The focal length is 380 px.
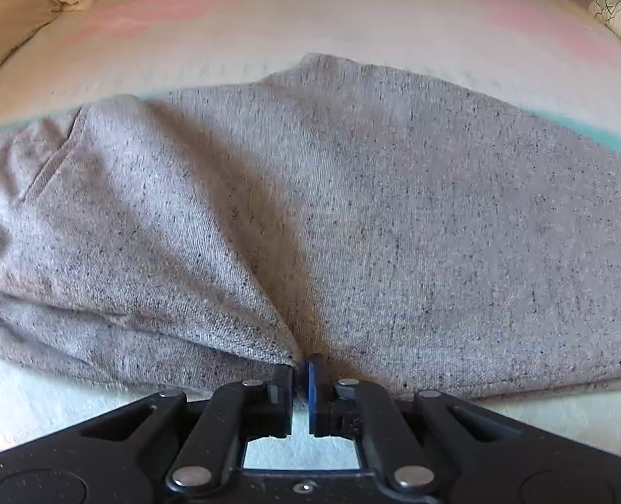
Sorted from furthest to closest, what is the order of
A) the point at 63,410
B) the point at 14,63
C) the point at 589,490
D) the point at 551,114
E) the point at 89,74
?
the point at 14,63, the point at 89,74, the point at 551,114, the point at 63,410, the point at 589,490

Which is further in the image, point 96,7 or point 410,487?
point 96,7

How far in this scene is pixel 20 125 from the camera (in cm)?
30.7

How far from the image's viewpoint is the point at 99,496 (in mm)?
47

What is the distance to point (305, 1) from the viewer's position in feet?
1.442

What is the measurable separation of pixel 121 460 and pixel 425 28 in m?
0.491

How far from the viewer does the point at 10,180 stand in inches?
7.87

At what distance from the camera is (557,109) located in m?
0.306

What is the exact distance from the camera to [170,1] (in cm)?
47.5

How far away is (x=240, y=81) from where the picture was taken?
1.036 feet

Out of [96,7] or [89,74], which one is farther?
[96,7]

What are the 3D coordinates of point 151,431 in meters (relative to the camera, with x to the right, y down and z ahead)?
(-0.033, 0.037, 0.069)

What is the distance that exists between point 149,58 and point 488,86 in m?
0.352

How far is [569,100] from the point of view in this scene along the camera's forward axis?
31.9 centimetres

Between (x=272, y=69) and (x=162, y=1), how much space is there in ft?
1.119

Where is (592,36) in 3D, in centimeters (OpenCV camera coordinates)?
(51.7, -41.2, 47.5)

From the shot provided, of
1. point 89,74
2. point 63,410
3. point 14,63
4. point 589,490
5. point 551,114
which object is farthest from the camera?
point 14,63

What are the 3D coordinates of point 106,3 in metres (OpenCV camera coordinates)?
(-0.369, -0.465, 0.520)

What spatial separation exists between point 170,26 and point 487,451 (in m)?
0.523

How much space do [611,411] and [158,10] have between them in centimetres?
66.2

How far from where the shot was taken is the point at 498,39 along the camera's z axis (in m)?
0.395

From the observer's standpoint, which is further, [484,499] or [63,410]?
[63,410]

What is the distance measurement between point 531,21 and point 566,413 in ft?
1.968
